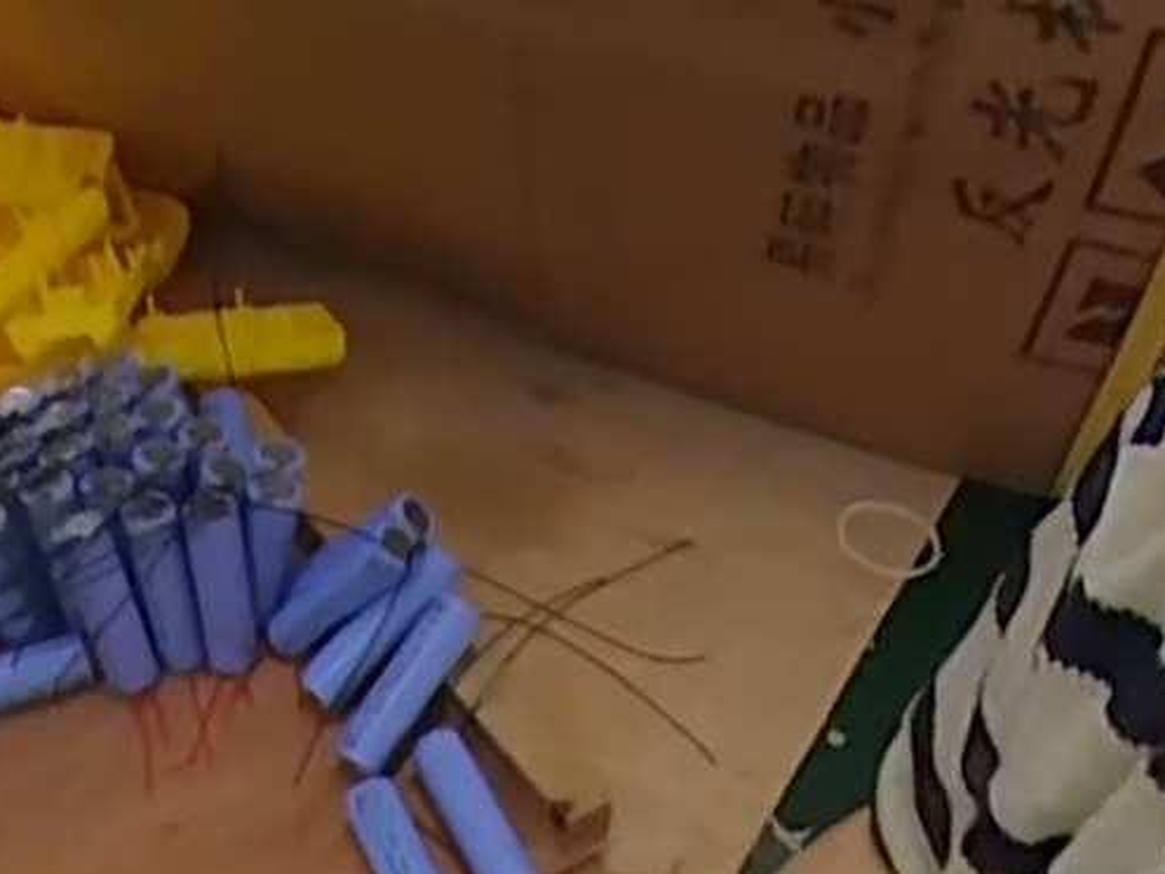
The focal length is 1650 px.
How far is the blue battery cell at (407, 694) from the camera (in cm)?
55.1
